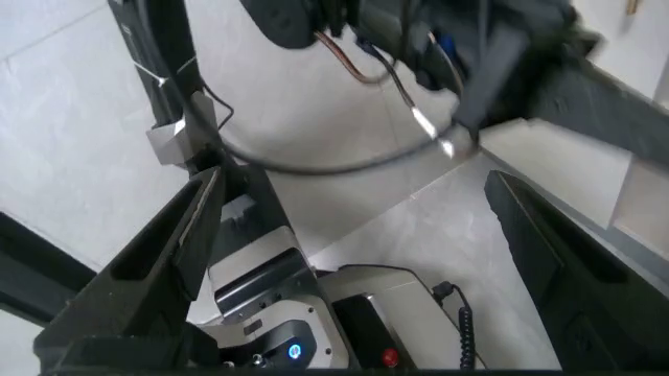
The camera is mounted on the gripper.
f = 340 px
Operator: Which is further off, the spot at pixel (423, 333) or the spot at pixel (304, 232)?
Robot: the spot at pixel (304, 232)
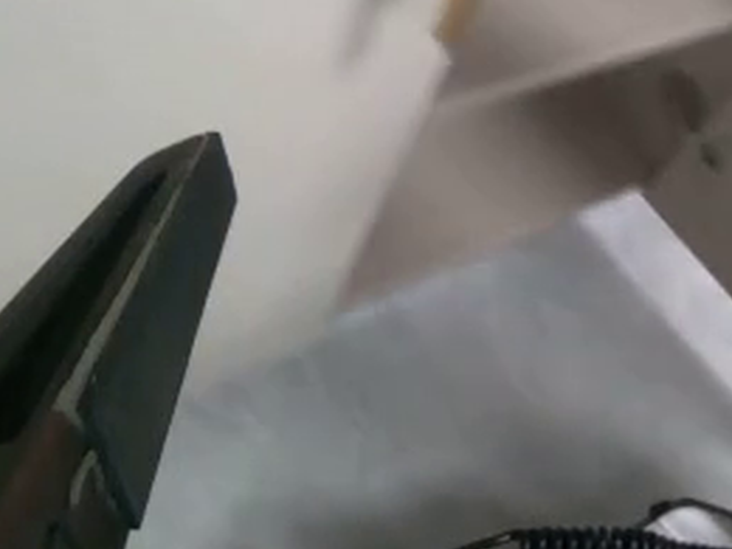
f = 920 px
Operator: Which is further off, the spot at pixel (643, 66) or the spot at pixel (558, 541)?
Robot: the spot at pixel (643, 66)
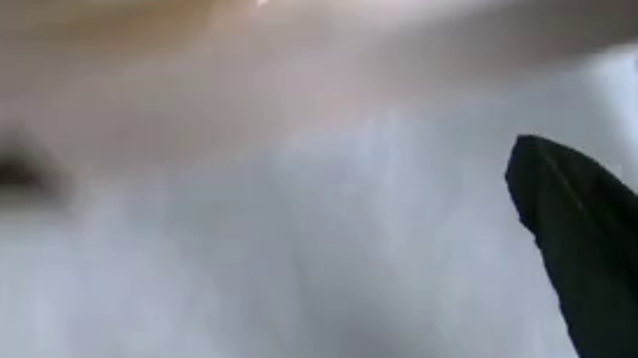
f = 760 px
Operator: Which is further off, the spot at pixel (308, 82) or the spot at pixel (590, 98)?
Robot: the spot at pixel (590, 98)
